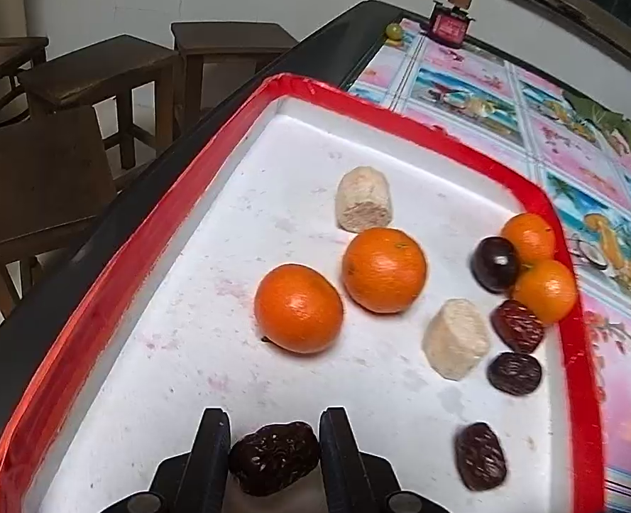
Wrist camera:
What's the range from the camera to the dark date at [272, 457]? 0.110 meters
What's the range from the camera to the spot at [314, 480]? 0.136 meters
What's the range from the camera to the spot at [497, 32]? 1.193 meters
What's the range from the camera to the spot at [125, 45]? 1.042 meters
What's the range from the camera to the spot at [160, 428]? 0.134 meters
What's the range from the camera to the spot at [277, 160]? 0.255 meters
